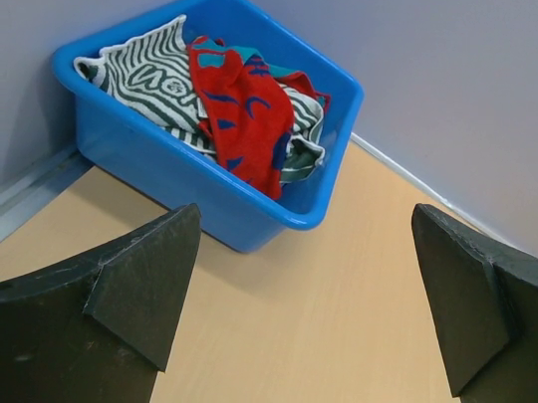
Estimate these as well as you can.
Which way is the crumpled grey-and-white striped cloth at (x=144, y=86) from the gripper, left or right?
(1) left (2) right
1

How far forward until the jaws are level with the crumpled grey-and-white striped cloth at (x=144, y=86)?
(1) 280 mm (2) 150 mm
1

